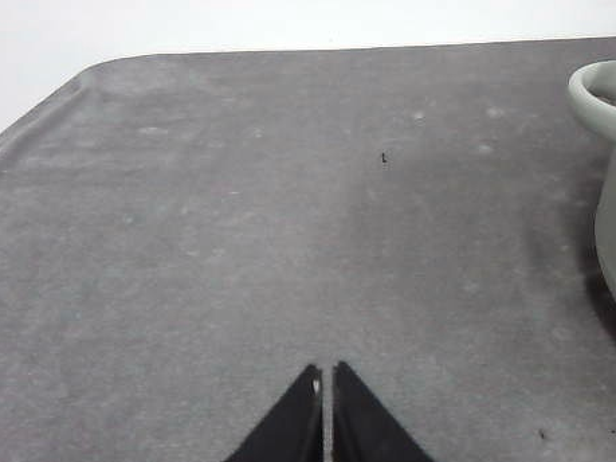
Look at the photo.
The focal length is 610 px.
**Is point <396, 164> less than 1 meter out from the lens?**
yes

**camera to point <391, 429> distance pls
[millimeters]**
97 millimeters

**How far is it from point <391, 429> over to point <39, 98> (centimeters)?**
80.1 centimeters

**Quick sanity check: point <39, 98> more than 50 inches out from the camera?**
no

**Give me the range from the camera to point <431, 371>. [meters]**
0.282 meters

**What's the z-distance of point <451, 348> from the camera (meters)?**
0.293 meters

